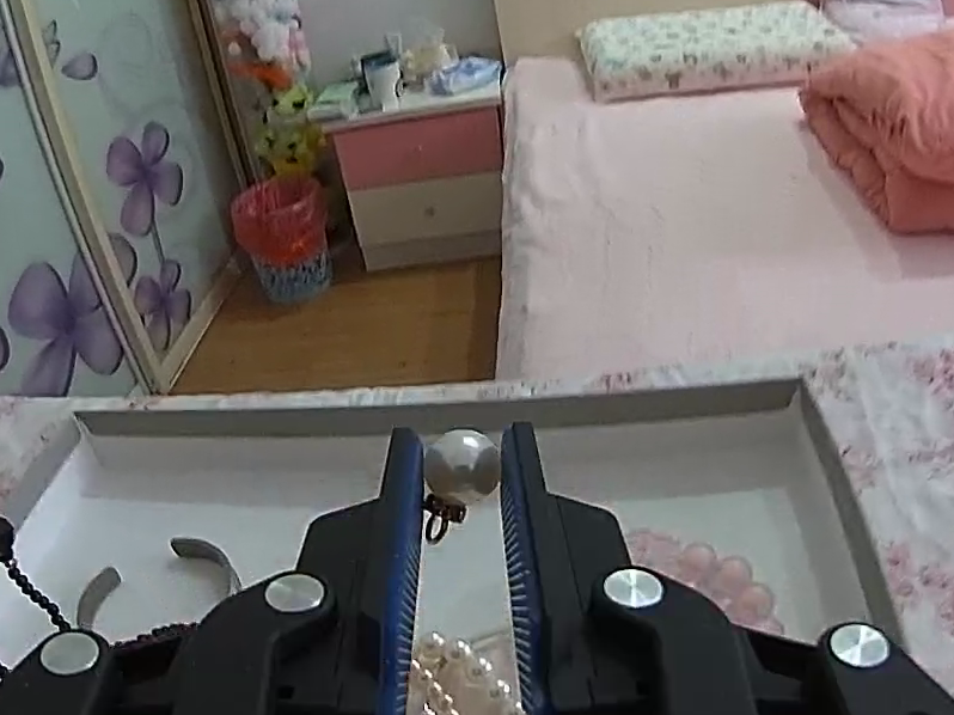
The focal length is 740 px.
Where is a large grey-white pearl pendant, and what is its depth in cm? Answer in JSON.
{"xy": [460, 466], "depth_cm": 11.9}
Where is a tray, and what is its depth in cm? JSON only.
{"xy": [726, 471], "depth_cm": 26.1}
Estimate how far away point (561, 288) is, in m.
1.005
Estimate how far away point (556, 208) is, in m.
1.221
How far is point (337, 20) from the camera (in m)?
2.090
